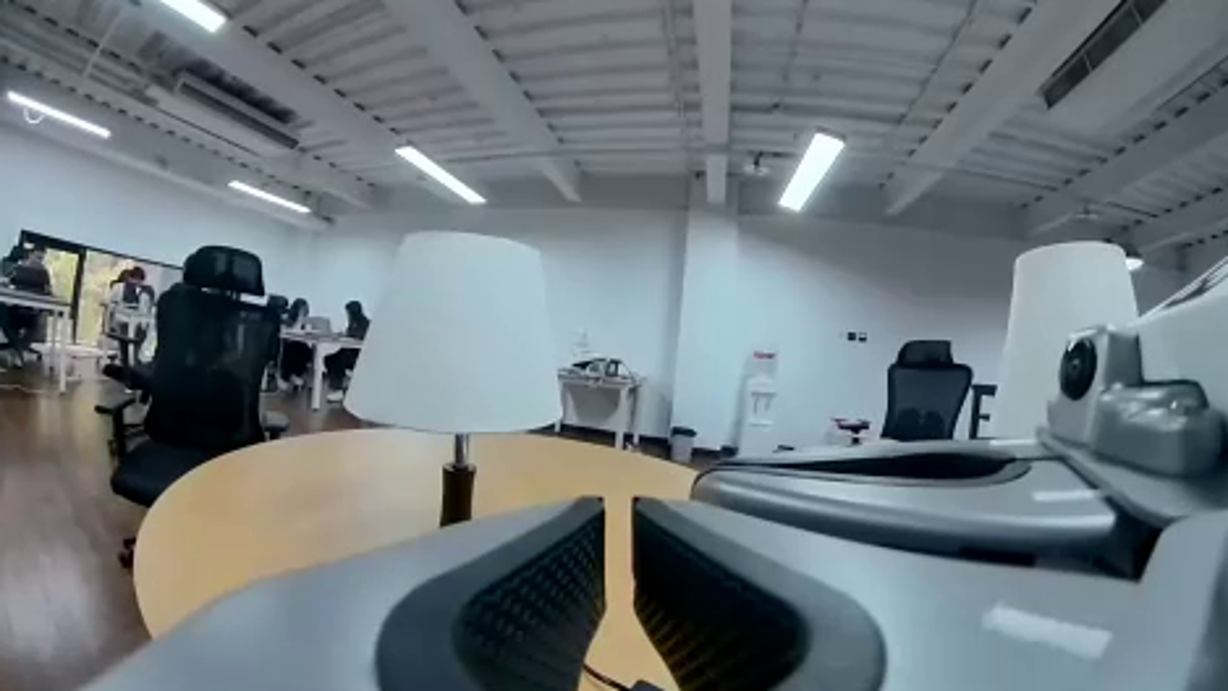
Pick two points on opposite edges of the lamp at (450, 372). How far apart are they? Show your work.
Physical size ≈ 18.6 cm
Opposite edges: (366, 343), (559, 410)
Size in pixels = sqrt((559 - 366)^2 + (410 - 343)^2) = 204 px
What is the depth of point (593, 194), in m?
4.612
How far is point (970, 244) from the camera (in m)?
3.533
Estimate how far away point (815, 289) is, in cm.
395.5
